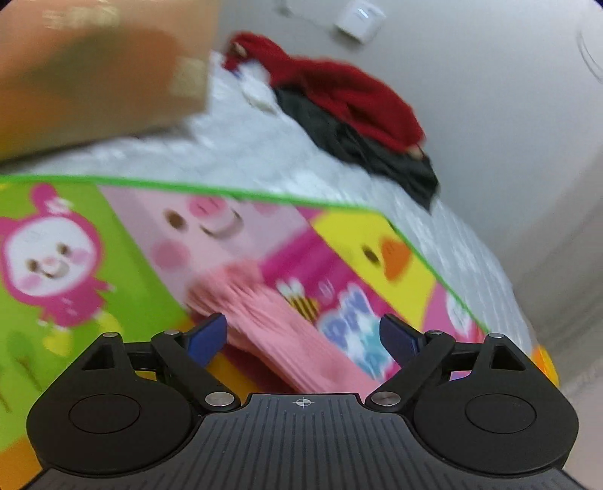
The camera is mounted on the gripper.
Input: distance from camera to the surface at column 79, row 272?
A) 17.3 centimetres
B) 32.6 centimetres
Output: A)
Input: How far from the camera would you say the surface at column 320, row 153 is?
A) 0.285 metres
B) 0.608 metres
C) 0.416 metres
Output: B)
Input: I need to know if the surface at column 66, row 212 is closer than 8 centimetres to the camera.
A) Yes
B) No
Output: B)
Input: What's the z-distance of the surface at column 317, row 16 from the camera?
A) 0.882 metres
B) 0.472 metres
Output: A)
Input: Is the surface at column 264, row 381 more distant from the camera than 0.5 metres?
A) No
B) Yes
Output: A)
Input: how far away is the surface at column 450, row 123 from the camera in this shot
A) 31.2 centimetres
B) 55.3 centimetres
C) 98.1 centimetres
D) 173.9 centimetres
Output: C)
